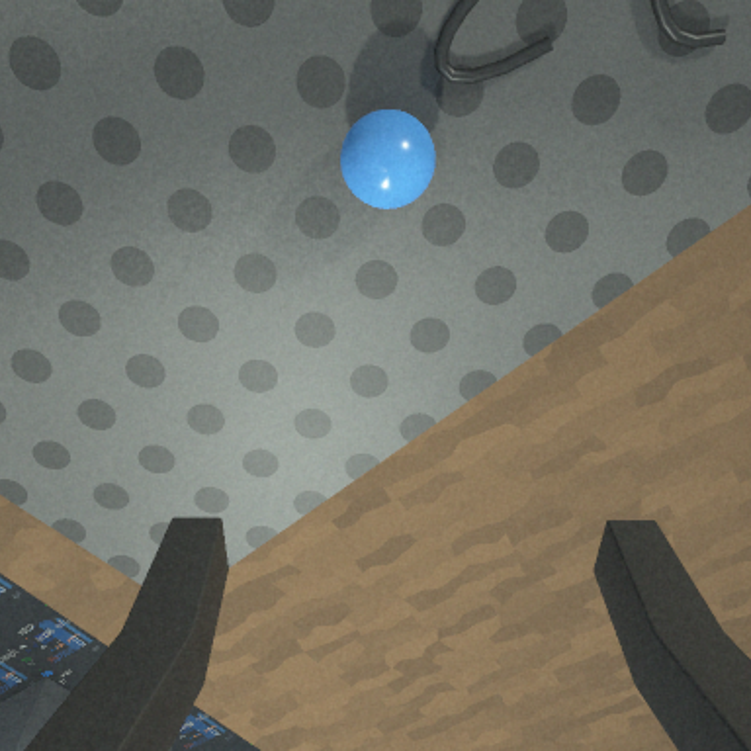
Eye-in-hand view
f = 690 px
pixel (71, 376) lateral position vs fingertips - left by 16.5cm
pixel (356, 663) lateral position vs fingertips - left by 1.6cm
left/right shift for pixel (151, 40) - left by 9.6cm
